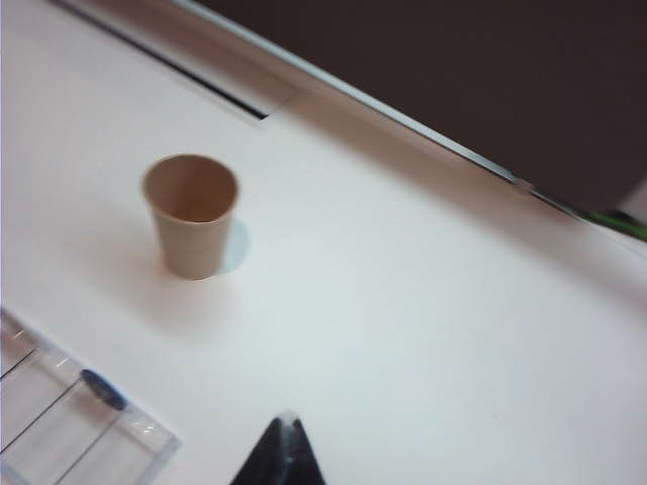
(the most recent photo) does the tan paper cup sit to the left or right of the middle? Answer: Left
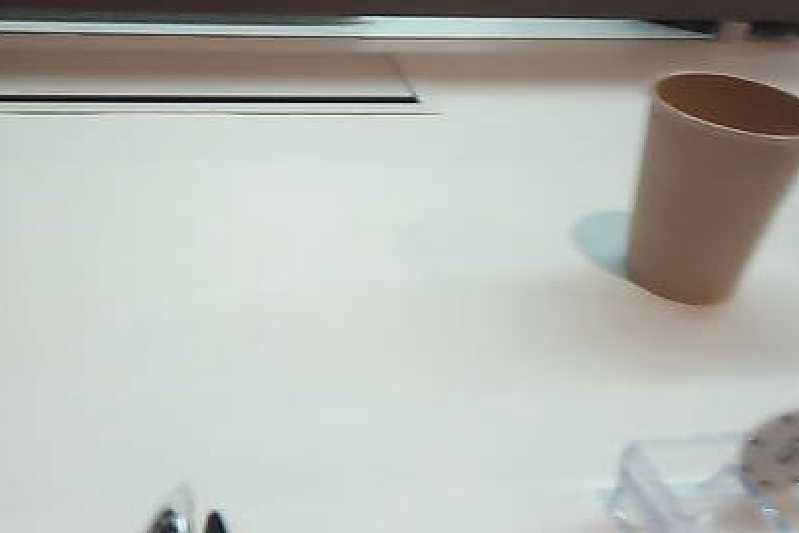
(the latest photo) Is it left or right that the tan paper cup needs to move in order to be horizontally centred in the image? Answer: Left
